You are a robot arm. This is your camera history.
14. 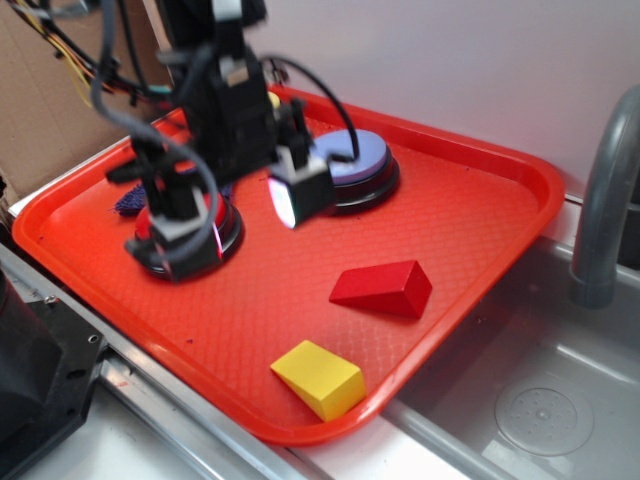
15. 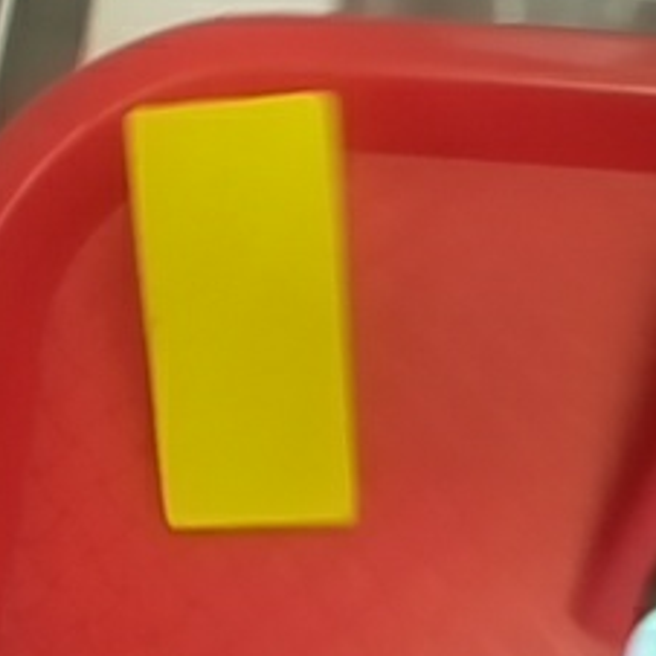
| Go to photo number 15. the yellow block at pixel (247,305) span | 64 mm. |
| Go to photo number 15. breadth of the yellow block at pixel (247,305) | 31 mm. |
